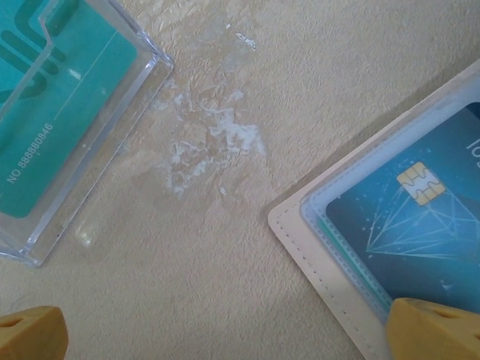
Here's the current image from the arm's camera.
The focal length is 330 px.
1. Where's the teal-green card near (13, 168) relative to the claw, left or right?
left
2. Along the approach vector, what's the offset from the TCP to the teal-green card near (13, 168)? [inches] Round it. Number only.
2
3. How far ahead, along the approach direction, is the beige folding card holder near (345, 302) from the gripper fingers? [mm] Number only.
10
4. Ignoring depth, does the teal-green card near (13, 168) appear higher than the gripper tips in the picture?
yes
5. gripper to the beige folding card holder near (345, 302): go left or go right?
right
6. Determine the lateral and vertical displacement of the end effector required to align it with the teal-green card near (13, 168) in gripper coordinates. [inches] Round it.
left 3 / up 1
